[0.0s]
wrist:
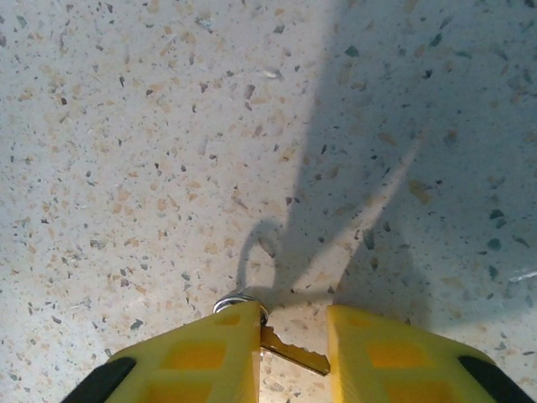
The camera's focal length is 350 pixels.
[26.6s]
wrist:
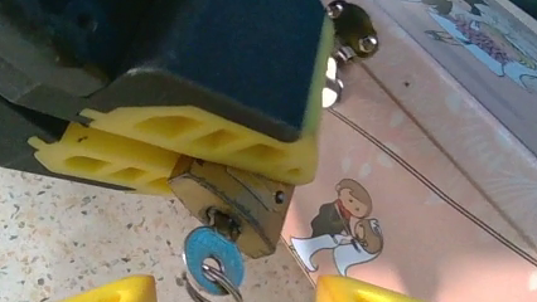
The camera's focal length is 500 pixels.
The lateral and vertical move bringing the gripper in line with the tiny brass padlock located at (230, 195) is 0.0 inches left and 0.4 inches up.
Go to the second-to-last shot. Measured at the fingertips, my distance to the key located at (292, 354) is 0.4 inches.
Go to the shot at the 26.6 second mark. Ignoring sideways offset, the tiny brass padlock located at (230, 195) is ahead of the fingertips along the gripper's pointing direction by 0.8 inches.
